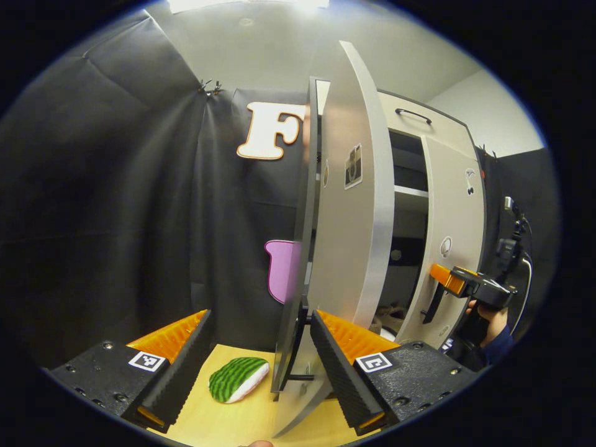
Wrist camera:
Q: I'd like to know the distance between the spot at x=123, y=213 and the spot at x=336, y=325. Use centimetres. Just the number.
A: 48.5
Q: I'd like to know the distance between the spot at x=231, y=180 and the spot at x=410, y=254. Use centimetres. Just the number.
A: 76.3
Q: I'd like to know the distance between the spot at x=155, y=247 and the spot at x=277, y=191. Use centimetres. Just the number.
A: 47.1
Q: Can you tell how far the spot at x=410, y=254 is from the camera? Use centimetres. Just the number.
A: 68.2
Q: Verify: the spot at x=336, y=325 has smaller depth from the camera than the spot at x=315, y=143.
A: yes
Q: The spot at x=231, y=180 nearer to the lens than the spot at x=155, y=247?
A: no
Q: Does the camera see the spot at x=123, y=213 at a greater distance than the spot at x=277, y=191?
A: no
